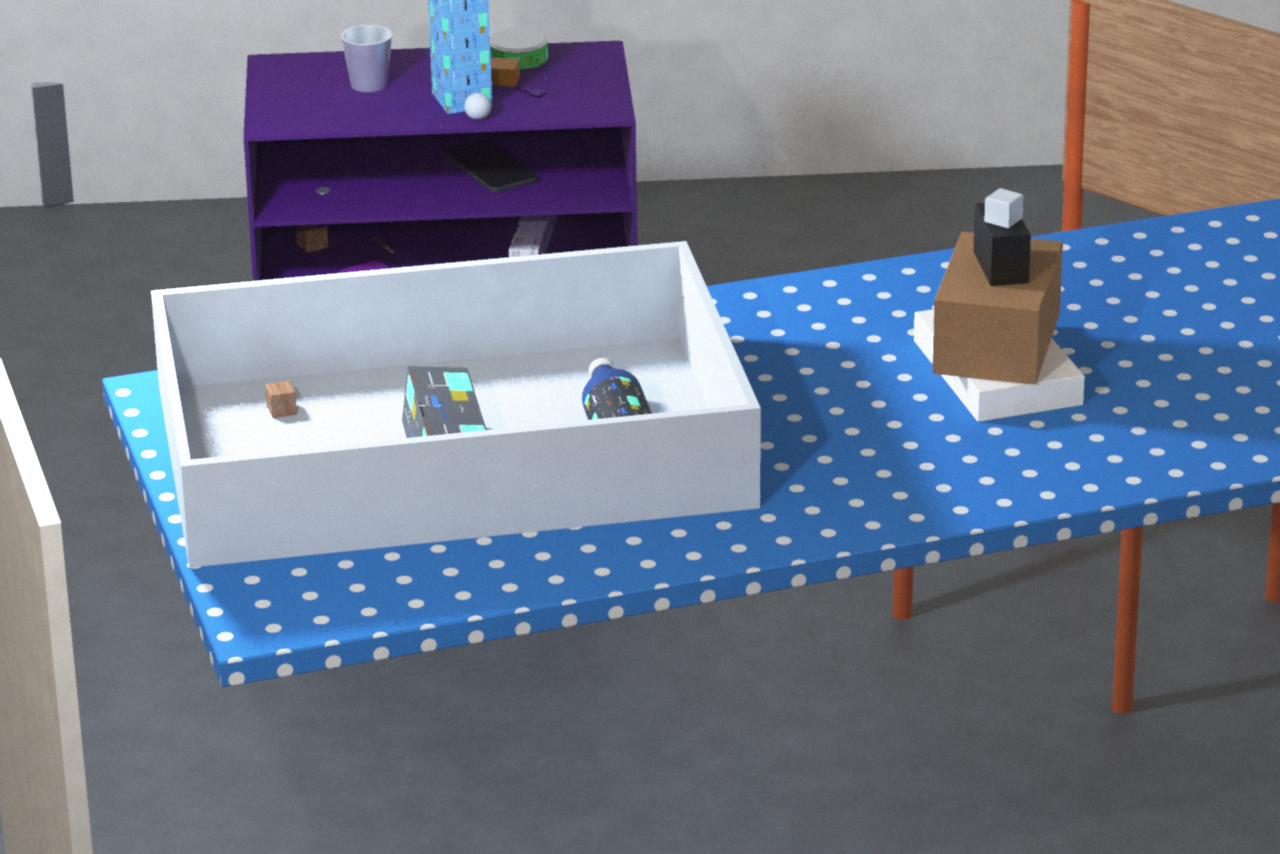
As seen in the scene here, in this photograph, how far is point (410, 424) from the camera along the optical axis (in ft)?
13.796

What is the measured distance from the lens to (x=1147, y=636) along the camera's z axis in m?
5.516

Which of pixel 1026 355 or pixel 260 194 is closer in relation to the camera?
pixel 1026 355

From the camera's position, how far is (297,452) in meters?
3.984

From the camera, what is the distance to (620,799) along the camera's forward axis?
517.6 cm

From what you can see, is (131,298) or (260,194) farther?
(131,298)

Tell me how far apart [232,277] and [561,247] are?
1002 mm

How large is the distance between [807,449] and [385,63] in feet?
5.029

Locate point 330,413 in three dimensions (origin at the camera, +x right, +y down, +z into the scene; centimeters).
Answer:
(-34.0, -1.5, 430.0)

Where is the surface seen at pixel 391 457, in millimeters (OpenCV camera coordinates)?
(-254, 31, 4003)

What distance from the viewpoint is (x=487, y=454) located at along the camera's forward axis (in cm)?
402.2

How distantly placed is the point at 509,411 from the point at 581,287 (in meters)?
0.184

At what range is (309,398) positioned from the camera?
14.210ft

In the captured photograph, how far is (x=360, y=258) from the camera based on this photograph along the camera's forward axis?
5691 millimetres

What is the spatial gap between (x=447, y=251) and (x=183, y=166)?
47.28 inches

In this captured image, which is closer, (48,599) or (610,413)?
(48,599)

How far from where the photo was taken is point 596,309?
4408 millimetres
